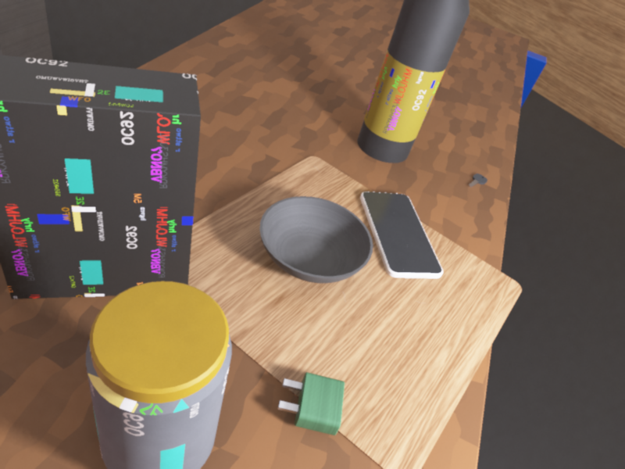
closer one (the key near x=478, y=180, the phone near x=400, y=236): The phone.
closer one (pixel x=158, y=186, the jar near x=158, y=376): The jar near x=158, y=376.
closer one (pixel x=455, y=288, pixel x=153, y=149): Pixel x=153, y=149.
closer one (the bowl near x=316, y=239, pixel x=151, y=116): Pixel x=151, y=116.
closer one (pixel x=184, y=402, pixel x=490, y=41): Pixel x=184, y=402.
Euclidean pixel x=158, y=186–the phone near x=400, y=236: 33.8 cm.
